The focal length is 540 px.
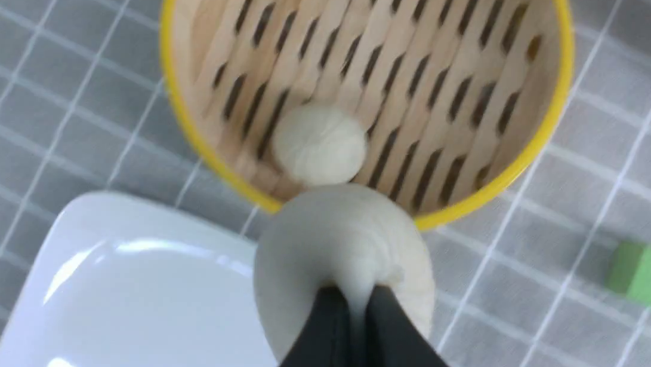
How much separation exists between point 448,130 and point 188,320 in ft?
0.67

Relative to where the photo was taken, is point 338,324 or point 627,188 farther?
point 627,188

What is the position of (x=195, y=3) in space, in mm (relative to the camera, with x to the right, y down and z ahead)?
(-78, -108, 326)

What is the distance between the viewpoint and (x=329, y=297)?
112mm

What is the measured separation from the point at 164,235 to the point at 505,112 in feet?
0.75

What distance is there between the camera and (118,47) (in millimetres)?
369

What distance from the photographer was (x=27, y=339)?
0.36 metres

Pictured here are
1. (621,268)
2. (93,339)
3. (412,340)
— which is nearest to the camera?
(412,340)

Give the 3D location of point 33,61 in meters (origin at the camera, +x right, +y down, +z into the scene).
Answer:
(-0.204, -0.085, 0.377)

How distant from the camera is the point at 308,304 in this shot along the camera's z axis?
0.391ft

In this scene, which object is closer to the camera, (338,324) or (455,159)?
(338,324)

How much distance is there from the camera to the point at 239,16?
0.34 m

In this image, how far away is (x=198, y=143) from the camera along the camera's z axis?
0.30 meters

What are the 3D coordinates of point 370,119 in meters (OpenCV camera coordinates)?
(0.027, -0.038, 0.324)

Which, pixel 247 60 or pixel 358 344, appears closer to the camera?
pixel 358 344

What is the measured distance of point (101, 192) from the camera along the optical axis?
14.31 inches

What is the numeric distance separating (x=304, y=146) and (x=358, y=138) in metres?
0.03

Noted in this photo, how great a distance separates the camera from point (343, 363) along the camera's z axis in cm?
9.1

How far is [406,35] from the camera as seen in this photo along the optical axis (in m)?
0.32

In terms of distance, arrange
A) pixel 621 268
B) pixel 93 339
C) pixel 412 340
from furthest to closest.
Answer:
1. pixel 93 339
2. pixel 621 268
3. pixel 412 340

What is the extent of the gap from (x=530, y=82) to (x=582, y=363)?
16.6cm

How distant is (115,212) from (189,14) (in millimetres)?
140

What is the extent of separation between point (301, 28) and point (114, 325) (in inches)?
9.02
